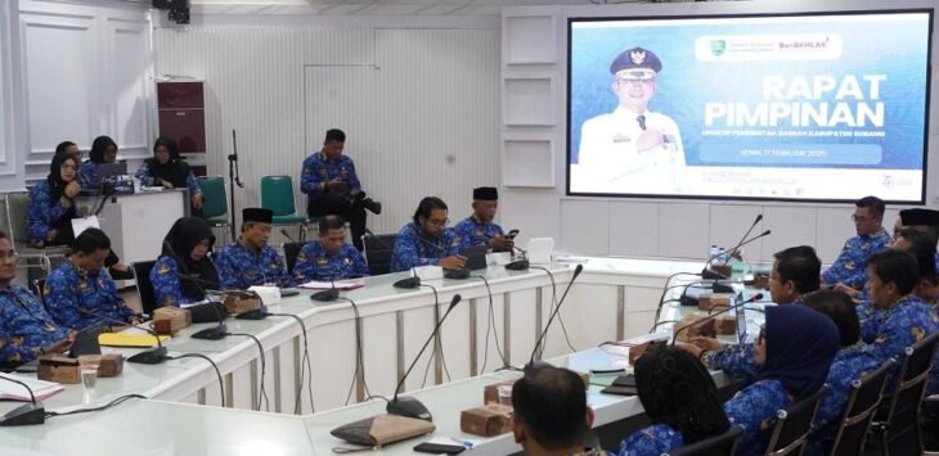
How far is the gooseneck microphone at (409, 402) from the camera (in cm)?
347.3
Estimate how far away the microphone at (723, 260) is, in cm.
637.9
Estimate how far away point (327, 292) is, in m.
5.590
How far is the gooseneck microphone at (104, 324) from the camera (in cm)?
421.9
